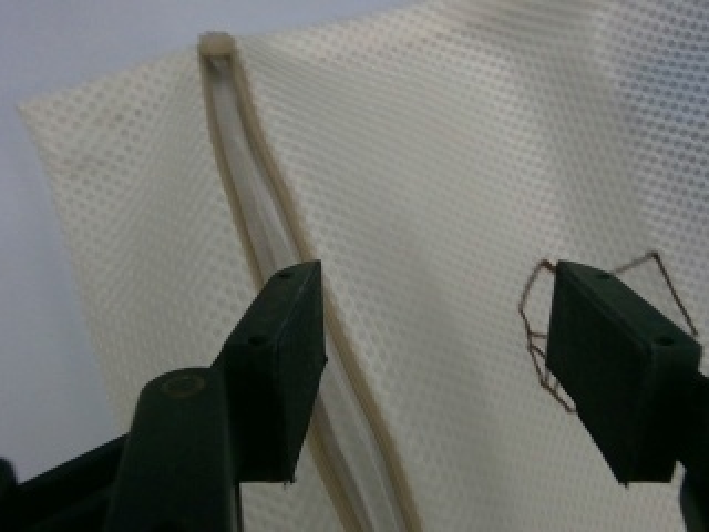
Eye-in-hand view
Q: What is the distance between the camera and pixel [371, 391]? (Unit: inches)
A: 6.4 in
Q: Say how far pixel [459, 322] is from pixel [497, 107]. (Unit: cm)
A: 8.2 cm
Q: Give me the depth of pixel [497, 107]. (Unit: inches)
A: 7.0 in
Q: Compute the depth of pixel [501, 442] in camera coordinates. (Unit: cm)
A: 16.3 cm
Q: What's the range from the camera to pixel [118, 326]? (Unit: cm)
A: 16.7 cm
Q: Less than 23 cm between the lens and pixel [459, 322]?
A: yes
